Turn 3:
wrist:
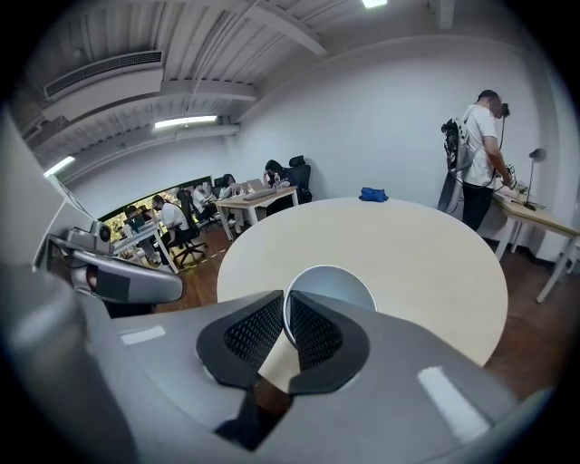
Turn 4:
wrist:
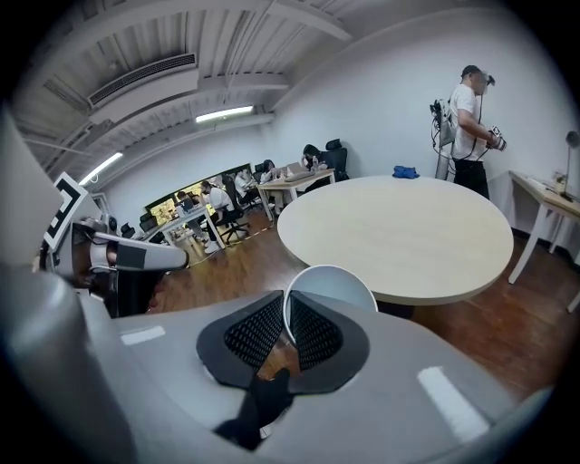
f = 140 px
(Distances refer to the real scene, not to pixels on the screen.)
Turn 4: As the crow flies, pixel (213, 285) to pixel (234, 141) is 12ft.
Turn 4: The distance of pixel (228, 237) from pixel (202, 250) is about 2ft.
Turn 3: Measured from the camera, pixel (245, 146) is 10ft away.
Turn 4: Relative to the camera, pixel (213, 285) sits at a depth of 4ft.
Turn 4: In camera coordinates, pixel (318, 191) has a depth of 3ft.
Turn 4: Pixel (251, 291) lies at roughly 4ft from the camera.
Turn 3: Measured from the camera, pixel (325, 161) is 6ft away.
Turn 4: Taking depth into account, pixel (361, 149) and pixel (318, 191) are 5ft apart.
